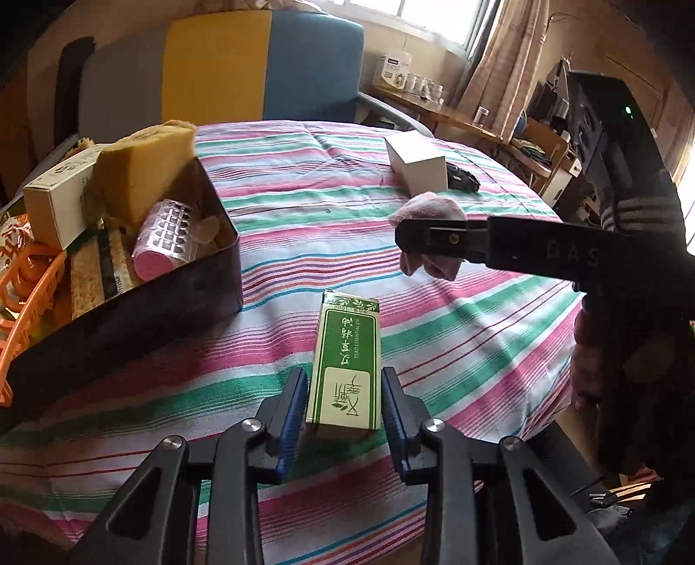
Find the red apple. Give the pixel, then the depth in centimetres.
Not in view
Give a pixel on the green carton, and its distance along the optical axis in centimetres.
[345, 348], 11.7 cm
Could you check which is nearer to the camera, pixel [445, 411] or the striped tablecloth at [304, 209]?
Pixel [445, 411]
